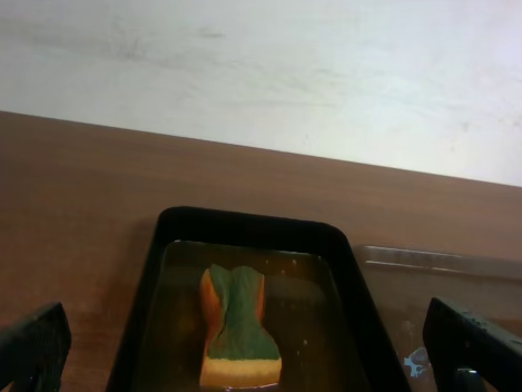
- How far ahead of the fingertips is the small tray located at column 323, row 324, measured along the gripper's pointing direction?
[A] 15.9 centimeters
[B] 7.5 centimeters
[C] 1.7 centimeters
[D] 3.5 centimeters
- [A] 15.9 centimeters
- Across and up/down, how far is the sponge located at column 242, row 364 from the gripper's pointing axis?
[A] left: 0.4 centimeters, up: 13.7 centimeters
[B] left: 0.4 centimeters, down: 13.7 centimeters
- [B] left: 0.4 centimeters, down: 13.7 centimeters
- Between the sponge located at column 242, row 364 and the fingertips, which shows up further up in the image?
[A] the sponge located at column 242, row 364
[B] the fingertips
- [B] the fingertips
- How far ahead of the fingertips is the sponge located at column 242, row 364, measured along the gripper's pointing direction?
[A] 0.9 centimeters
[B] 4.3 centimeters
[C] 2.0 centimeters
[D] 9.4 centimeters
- [D] 9.4 centimeters
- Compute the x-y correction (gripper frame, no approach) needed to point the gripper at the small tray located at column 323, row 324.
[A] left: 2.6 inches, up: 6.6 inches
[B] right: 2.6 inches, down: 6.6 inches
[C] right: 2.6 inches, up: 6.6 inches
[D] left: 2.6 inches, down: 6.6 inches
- [B] right: 2.6 inches, down: 6.6 inches
